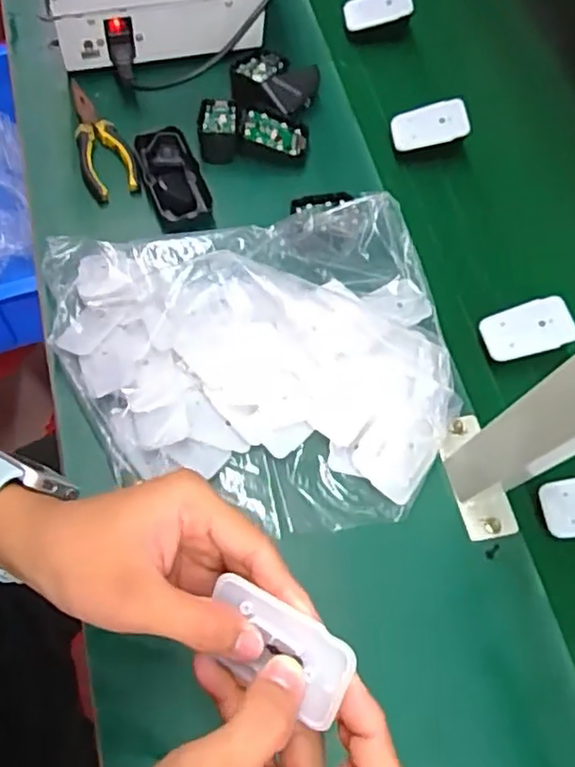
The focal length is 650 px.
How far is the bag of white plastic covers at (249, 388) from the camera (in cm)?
52.8
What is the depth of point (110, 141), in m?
0.642
